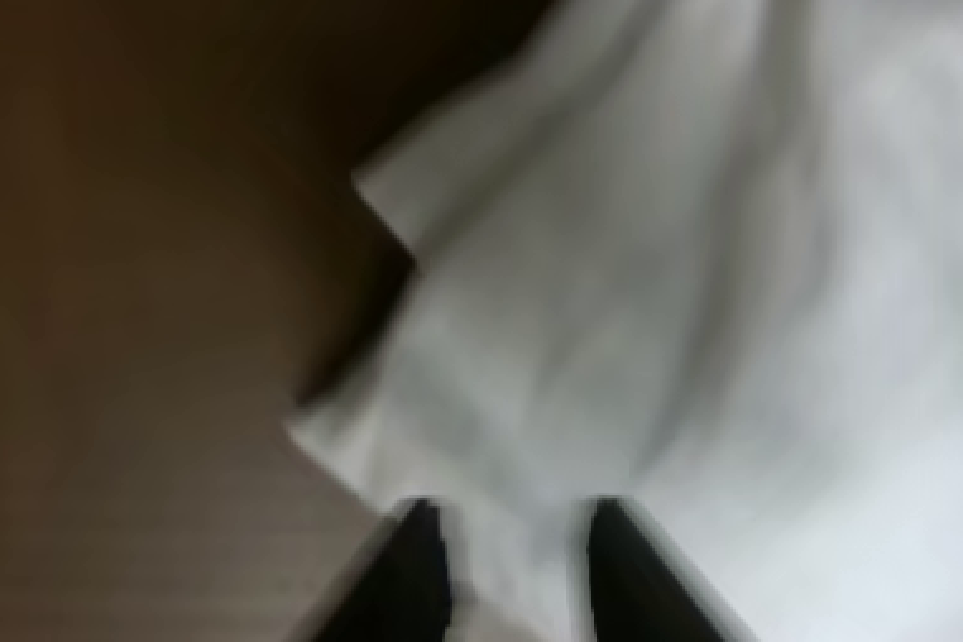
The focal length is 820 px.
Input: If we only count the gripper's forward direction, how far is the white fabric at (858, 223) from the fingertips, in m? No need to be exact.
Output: Around 0.10 m forward.
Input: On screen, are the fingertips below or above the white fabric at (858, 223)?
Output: In the 2D image, the fingertips are below the white fabric at (858, 223).
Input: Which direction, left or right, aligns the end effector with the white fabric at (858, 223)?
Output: Easy: right.
